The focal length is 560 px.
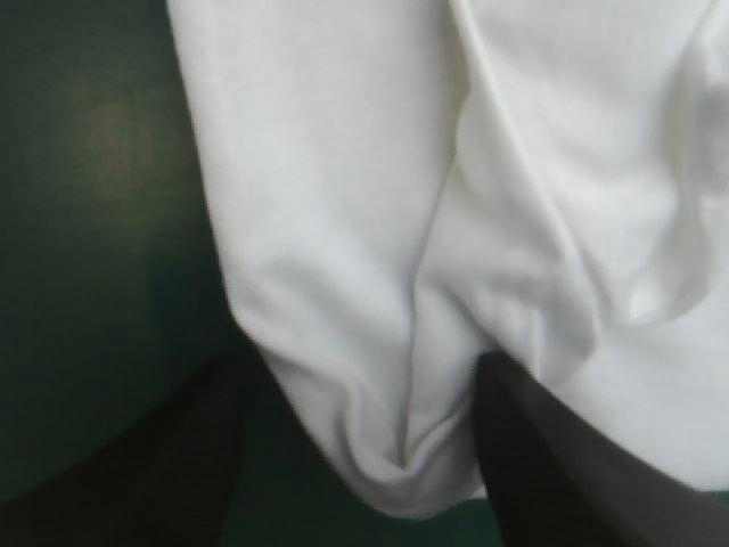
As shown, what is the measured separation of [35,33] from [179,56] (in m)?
0.03

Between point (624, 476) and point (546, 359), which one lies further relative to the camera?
point (546, 359)

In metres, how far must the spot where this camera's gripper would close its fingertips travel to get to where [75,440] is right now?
0.06

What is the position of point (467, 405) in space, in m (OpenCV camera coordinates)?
(0.022, 0.033, 0.116)

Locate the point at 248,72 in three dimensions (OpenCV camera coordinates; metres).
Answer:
(-0.019, -0.030, 0.096)

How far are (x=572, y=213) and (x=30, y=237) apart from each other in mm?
102

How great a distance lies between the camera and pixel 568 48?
0.10 meters

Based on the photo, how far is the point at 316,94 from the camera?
0.10 meters

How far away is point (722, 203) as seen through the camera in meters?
0.10

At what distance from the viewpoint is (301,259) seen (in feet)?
0.34

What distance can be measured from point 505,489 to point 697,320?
0.05 meters

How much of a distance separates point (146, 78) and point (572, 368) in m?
0.10

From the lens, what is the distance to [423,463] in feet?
0.38

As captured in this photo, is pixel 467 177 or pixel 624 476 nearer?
pixel 624 476

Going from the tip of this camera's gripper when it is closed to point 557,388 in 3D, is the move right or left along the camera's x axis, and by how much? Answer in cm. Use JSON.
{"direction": "right", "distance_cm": 3.9}

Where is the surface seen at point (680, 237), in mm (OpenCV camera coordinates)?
(61, -1, 108)

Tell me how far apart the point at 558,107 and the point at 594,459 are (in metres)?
0.06

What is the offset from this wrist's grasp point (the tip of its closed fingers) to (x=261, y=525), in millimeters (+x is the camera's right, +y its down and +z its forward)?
(-25, 34, 12)

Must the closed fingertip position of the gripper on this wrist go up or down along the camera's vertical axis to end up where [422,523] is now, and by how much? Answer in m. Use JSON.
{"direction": "down", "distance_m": 0.034}

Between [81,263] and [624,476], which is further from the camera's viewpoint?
[81,263]

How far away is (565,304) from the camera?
108mm

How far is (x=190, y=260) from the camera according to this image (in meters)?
0.11

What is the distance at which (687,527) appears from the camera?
61 mm

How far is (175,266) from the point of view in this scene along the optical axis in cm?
11.0

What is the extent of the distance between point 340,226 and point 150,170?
3.7cm
